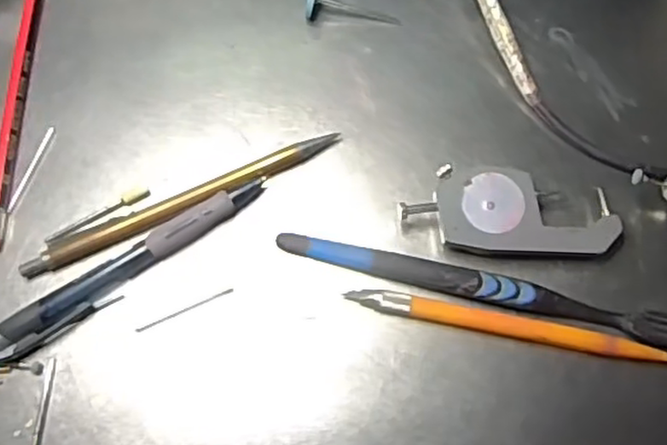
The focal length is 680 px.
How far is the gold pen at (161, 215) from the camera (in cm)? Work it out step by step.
Edges: (19, 271), (340, 136)
Real size across the view ~ 15.5 cm
Size in pixels = sqrt((340 - 19)**2 + (271 - 136)**2) = 348 px
Distance from the camera = focal length * real size / size in pixels = 680 * 15.5 / 348 = 30.3 cm
